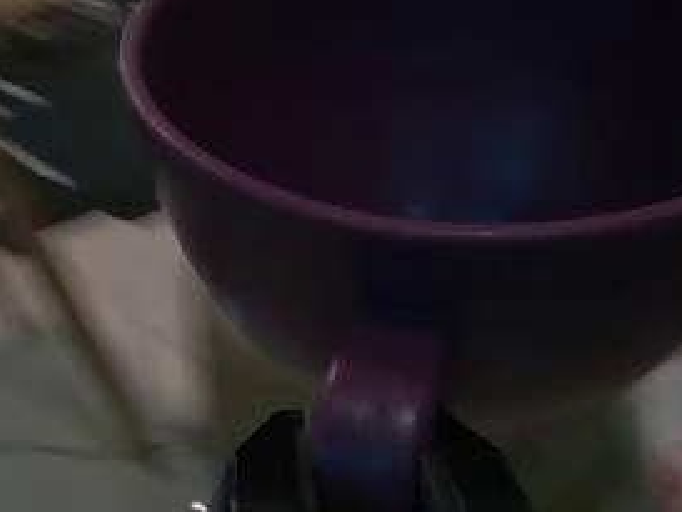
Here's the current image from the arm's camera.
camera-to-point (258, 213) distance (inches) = 4
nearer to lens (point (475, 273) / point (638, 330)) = point (475, 273)
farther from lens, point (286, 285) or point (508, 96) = point (508, 96)
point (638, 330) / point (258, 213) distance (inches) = 2
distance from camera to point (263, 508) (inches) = 3
